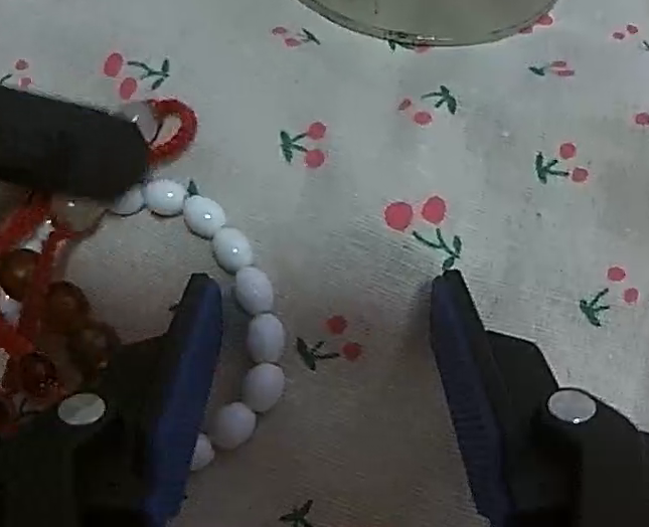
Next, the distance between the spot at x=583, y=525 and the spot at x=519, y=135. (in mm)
Roughly 93 millimeters
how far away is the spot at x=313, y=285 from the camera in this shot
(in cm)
Roughly 12.6 centimeters
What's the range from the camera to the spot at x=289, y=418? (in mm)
Roughly 117 millimeters
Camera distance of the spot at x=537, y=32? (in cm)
Roughly 15.2 centimeters
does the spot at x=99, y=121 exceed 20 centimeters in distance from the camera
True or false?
False
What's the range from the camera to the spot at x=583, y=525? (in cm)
Roughly 6.2 centimeters
